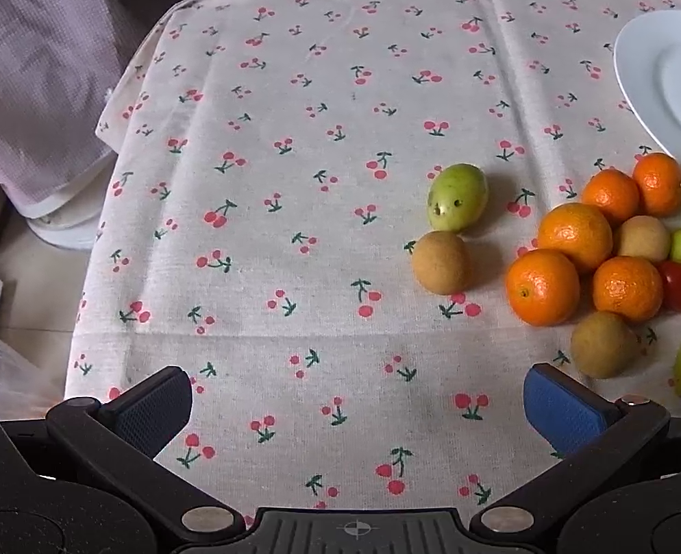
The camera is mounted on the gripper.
**Give an estimate of the distance between the soft cherry-print tablecloth seen at (290, 158) and the brown fruit seen at (601, 344). [centimeters] No need to be exact. Reply in plain English.**
I get 18 cm.

**camera to the soft cherry-print tablecloth seen at (290, 158) distance pls
[centimeters] No need to be exact. Reply in plain English.**
About 27 cm from the camera.

**From where this photo was taken, how far away is the brown fruit seen at (601, 344)? [centimeters] No need to be exact. Reply in plain English.**
The depth is 18 cm.

**Estimate, in the real 3D scene, the distance from the spot at pixel (78, 31) to the spot at pixel (338, 139). [centimeters] No need to be exact. Reply in plain English.**
It comes to 35 cm.

